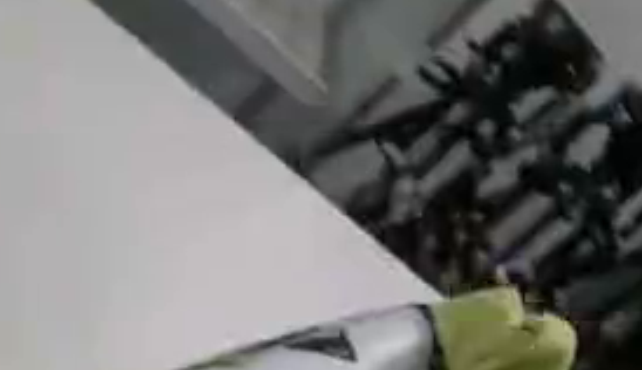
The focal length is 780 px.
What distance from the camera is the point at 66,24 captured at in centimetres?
54.0

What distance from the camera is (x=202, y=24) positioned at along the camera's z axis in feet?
4.59

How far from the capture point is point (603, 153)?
1386mm

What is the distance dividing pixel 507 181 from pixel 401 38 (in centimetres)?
44.0

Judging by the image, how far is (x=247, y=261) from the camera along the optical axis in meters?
0.50

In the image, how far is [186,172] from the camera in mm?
520

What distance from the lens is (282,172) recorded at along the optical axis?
2.069 feet

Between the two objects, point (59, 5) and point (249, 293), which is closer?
point (249, 293)

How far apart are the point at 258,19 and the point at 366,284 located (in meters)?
0.59

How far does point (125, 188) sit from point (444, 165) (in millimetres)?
866

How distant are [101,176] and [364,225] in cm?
84.2

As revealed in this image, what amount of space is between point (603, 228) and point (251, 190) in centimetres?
121.1

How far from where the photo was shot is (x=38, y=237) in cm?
37.4

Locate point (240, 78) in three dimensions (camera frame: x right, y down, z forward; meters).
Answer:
(-0.136, -0.187, 1.437)

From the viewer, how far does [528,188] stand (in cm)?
129.9

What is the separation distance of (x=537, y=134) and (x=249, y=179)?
0.68 meters

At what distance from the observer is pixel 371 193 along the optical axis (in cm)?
128.0

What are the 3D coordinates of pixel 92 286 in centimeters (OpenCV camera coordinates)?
(-10.3, 4.8, 37.6)

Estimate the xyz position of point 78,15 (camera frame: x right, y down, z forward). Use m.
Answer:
(-0.158, -0.112, 0.559)
